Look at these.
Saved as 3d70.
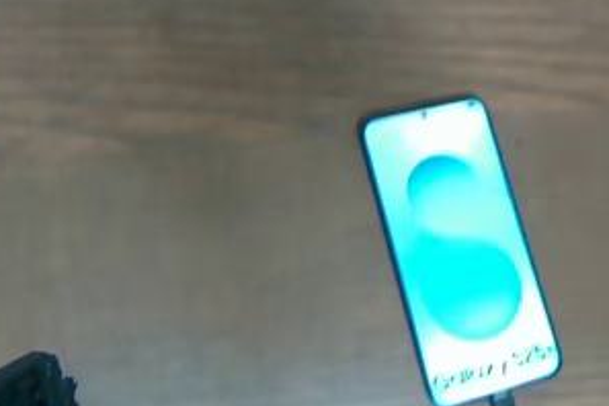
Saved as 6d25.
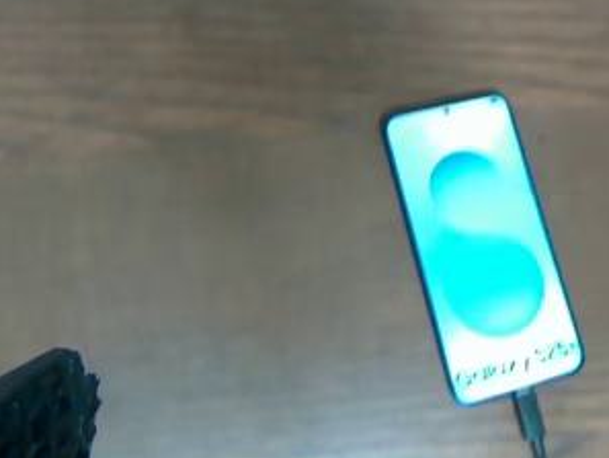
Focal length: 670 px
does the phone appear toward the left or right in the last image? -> right
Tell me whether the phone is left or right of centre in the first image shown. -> right
